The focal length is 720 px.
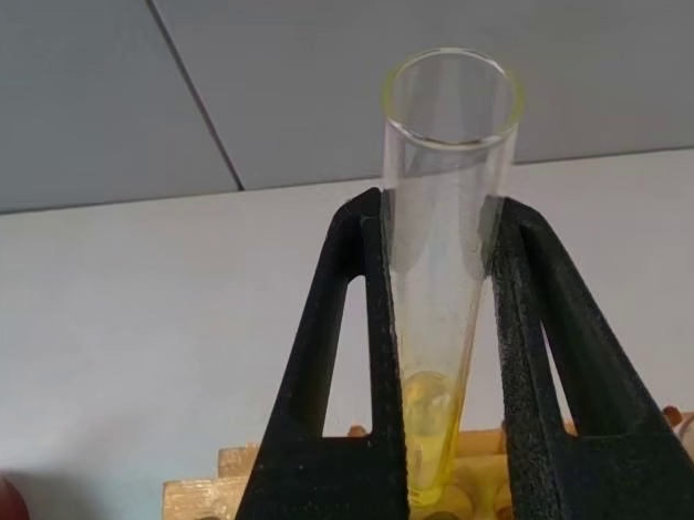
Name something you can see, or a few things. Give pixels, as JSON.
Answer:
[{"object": "slim clear yellow-liquid tube", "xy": [442, 268]}]

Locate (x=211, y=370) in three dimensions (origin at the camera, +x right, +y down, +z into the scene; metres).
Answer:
(-0.072, 0.059, 0.387)

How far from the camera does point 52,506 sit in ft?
1.196

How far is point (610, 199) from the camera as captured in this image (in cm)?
40.1

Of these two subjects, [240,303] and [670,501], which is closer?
[670,501]

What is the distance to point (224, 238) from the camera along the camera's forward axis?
42.7 centimetres

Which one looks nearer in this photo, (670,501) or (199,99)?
(670,501)

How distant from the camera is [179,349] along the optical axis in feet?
1.301

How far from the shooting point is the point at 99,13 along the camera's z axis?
31.1cm

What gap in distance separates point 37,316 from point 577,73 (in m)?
0.326

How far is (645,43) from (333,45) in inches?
5.87

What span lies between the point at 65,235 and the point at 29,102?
4.13 inches

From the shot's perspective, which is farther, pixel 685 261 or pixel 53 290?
pixel 53 290

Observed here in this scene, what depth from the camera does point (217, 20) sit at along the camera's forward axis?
314 millimetres

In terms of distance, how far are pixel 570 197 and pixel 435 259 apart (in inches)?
12.21

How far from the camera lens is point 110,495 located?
0.363m

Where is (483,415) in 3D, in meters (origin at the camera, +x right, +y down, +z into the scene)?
(0.068, 0.076, 0.351)

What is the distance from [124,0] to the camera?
303 mm
